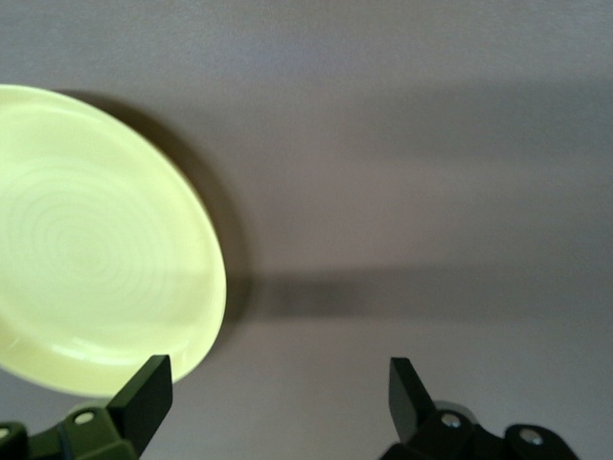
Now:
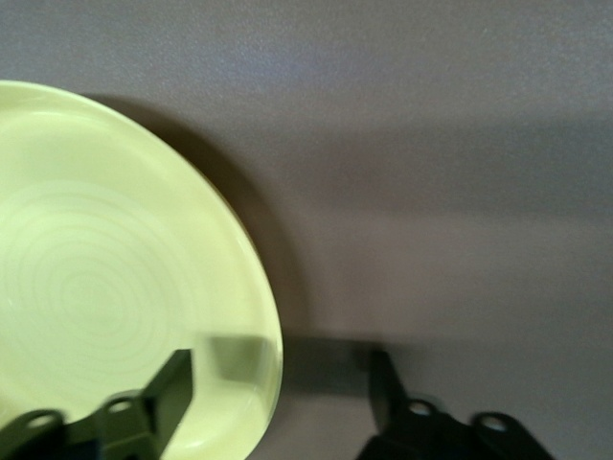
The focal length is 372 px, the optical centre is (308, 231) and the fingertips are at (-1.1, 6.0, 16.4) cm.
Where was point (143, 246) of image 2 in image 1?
[118, 205]
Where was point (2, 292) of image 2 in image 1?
[7, 246]
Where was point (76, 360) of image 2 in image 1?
[72, 296]
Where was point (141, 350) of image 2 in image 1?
[123, 284]
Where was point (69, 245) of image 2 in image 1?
[60, 206]
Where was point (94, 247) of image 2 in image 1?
[80, 207]
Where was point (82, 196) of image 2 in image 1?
[68, 168]
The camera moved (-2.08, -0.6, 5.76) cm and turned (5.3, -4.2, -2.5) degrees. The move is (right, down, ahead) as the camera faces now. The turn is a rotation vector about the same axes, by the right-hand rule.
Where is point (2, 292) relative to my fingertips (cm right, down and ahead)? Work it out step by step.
Match in image 1: (7, 246)
Lens distortion: small
With the camera's turn undone = (7, 246) rotated by (-5.3, 4.2, 2.5) degrees = (47, 267)
Shift in x = 47 - 2 = 45 px
Pixels from centre = 47 - 308 = -261 px
Depth = (focal length × move right - pixels from centre × move ahead) / shift = (372 × (-2.08) - (-261) × 5.76) / 45 = (-773.76 - (-1503.36)) / 45 = 729.6 / 45 = 16.2 cm
Right of the camera ≈ -13.5 cm
Down from the camera ≈ 2.7 cm
From the fingertips = (right, down, depth) - fingertips = (-13.5, 2.7, 16.2) - (-1.1, 6.0, 16.4) = (-12.4, -3.3, -0.2) cm
If I closed now, would that point be between the fingertips? no
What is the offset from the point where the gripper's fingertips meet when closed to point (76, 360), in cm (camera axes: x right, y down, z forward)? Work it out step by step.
Match in image 1: (72, 296)
Lens distortion: small
With the camera's turn undone = (72, 296) rotated by (-5.3, 4.2, 2.5) degrees = (101, 319)
Shift in y = 319 - 360 = -41 px
Pixels from centre = 319 - 231 = 88 px
Depth = (focal length × move down - pixels from centre × move ahead) / shift = (372 × (-0.6) - 88 × 5.76) / (-41) = (-223.2 - 506.88) / (-41) = -730.08 / (-41) = 17.8 cm
Right of the camera ≈ -11.3 cm
Down from the camera ≈ 6.3 cm
From the fingertips = (right, down, depth) - fingertips = (-11.3, 6.3, 17.8) - (-1.1, 6.0, 16.4) = (-10.2, 0.3, 1.4) cm
If I closed now, would that point be between the fingertips? no
